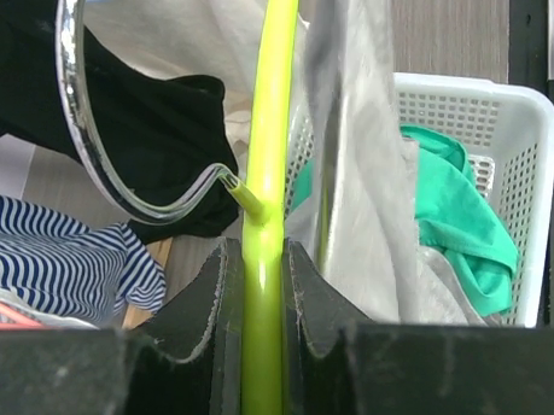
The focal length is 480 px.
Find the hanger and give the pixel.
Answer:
[273,80]

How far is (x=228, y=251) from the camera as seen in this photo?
5.02 inches

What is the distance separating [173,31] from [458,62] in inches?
14.29

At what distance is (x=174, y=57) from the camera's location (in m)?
0.45

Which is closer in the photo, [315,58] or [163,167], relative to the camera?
[315,58]

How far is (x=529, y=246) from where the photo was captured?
1.386ft

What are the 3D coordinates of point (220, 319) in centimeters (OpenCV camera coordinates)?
(-1.0, 2.0, 8.5)

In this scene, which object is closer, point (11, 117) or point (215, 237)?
point (11, 117)

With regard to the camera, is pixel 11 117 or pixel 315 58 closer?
pixel 315 58

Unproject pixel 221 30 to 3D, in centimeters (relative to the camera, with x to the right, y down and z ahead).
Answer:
(-4.5, -14.4, 37.9)

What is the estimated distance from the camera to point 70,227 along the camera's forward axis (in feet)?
1.69

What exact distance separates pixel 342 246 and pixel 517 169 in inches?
14.13

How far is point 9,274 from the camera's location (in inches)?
10.85

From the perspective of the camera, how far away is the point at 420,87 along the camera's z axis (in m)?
0.48

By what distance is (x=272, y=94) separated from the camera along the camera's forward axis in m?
0.14

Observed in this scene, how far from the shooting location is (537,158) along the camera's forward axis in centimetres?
44.1

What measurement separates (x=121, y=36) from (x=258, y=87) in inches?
13.99

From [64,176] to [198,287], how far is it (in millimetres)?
706
